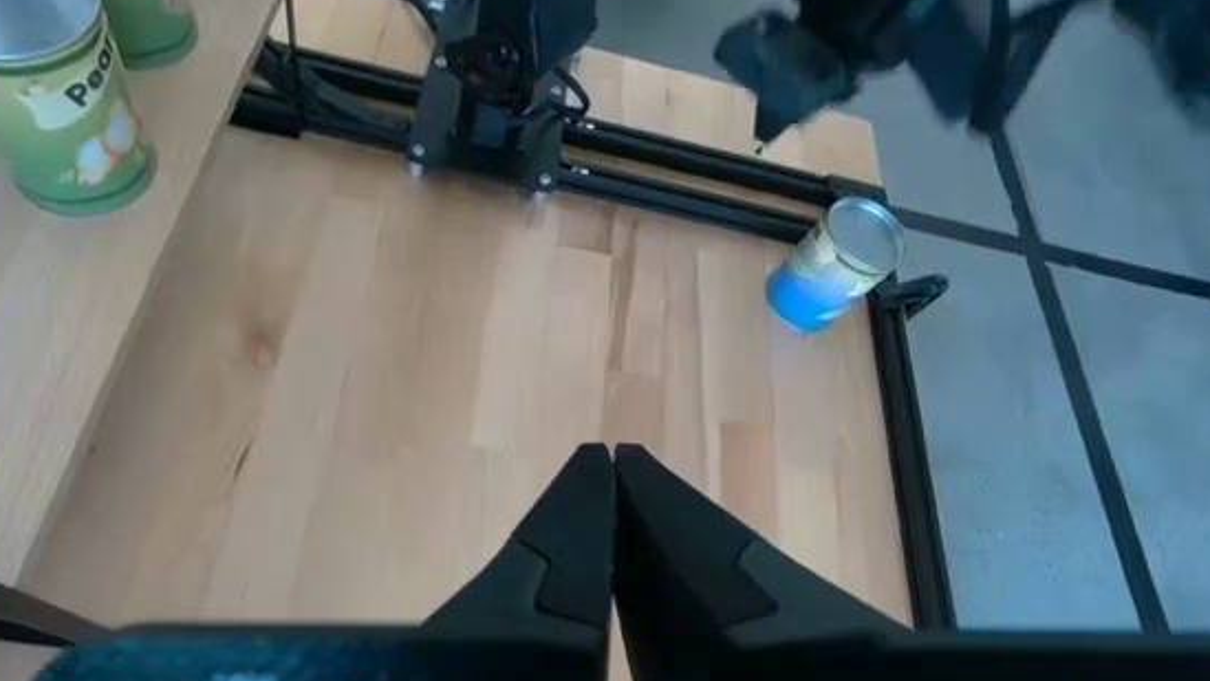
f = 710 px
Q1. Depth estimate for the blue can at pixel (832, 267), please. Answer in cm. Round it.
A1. Estimated at 54 centimeters.

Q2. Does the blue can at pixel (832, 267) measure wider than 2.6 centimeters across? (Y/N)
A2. Y.

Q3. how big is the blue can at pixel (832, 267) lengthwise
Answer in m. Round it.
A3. About 0.12 meters, I think.

